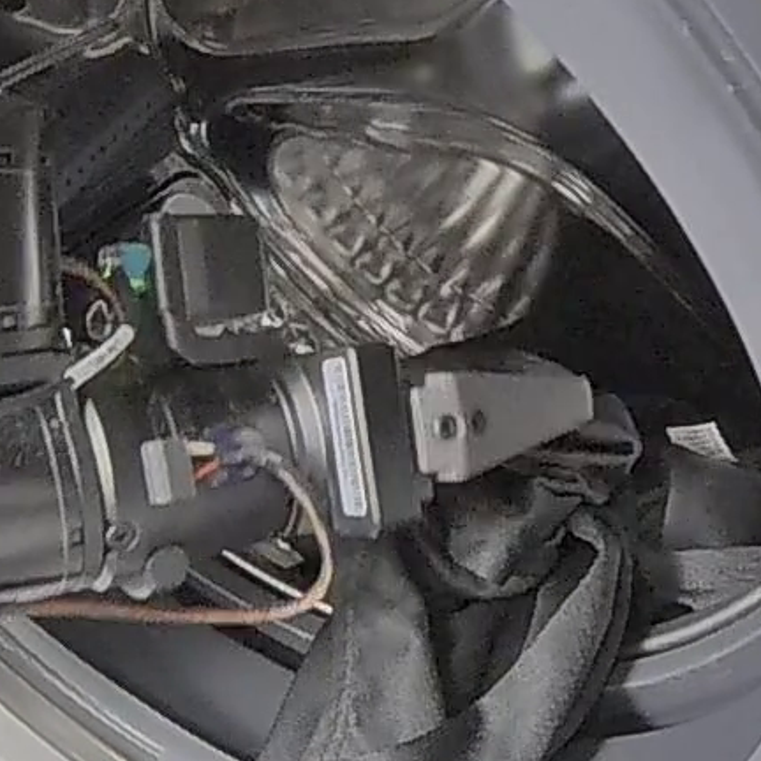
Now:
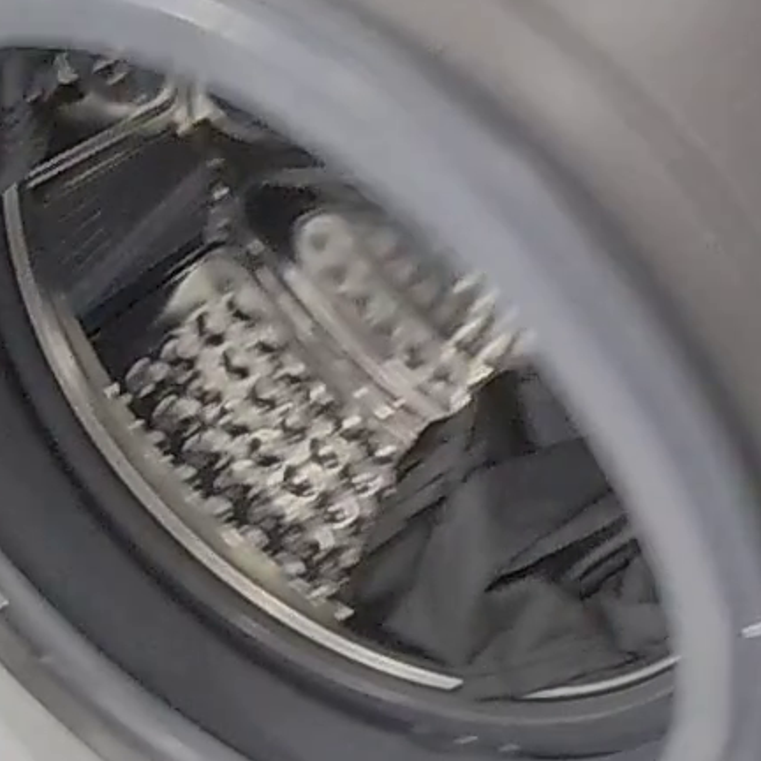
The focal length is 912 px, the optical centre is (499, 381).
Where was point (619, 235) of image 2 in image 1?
out of view
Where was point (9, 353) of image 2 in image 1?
out of view
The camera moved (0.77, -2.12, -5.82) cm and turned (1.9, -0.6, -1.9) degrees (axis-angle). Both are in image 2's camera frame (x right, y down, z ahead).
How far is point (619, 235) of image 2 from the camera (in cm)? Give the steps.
In image 1: out of view, so can't triangulate
Depth ≈ 14.1 cm
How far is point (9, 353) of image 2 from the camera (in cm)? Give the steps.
In image 1: out of view, so can't triangulate
Depth ≈ 34.4 cm
